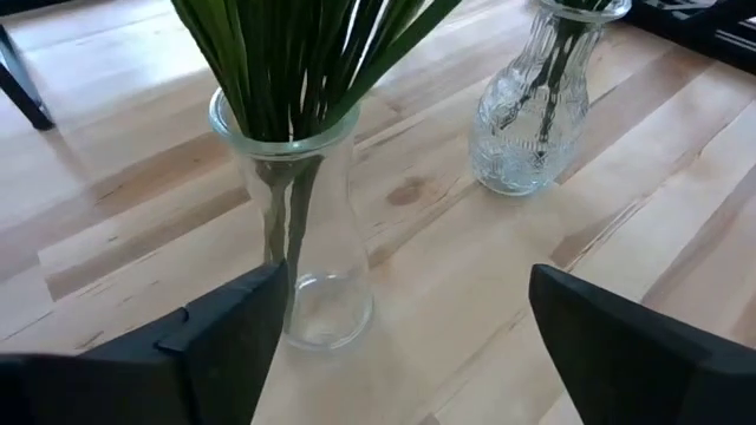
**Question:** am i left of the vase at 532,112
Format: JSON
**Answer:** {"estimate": true}

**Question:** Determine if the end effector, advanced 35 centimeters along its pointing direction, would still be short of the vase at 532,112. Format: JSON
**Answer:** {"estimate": false}

